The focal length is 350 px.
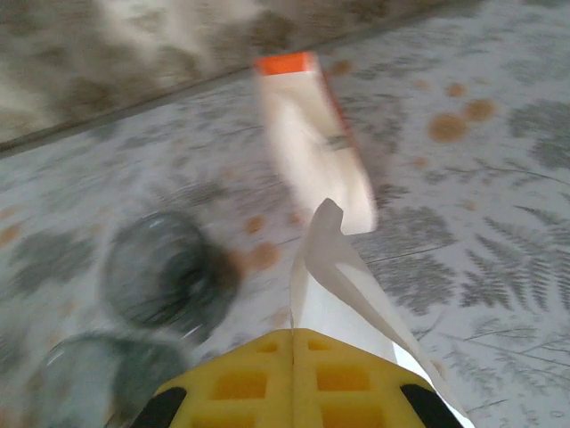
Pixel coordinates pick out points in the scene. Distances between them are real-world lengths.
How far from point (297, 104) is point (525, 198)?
0.234 metres

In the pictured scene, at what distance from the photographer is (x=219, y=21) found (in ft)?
1.481

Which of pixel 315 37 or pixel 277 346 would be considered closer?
pixel 277 346

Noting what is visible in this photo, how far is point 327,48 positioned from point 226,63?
14.8cm

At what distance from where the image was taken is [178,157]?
455 mm

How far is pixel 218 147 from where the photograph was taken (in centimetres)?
44.6

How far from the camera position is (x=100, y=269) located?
41.0 centimetres

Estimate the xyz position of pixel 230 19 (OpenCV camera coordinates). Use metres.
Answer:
(-0.075, -0.254, 0.452)

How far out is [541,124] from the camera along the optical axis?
1.165 ft

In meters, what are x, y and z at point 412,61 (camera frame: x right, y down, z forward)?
(0.156, -0.189, 0.429)

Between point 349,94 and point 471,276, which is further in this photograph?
point 349,94

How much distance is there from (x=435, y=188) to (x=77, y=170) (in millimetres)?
470

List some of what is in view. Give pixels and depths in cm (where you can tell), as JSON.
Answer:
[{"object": "white paper filter", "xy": [343, 276]}, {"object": "bench", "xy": [499, 178], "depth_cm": 34.2}]

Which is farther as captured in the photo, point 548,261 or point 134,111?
point 134,111

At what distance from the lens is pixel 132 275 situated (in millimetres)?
314

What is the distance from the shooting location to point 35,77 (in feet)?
1.568

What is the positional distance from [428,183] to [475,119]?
0.305 feet

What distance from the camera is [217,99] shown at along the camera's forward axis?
0.482 m
